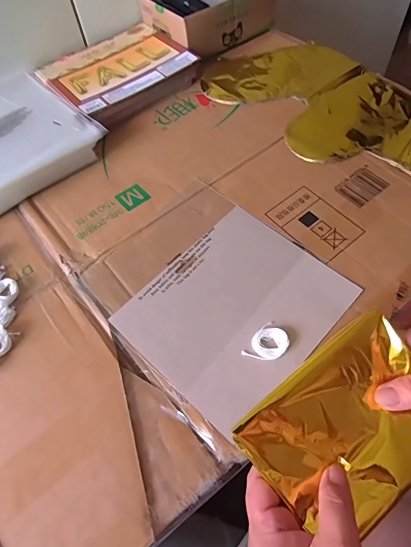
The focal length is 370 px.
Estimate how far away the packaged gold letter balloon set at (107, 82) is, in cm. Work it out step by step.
Edges: (35, 74), (198, 56)
Physical span ~ 24.6 cm
Span in pixels = sqrt((198 - 35)**2 + (74 - 56)**2) = 164 px
Depth = focal length * physical span / span in pixels = 370 * 24.6 / 164 = 55.5 cm
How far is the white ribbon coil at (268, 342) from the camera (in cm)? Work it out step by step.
Edges: (241, 354), (288, 336)
Physical span ~ 4.6 cm
Span in pixels = sqrt((288 - 241)**2 + (354 - 336)**2) = 50 px
Depth = focal length * physical span / span in pixels = 370 * 4.6 / 50 = 34.0 cm
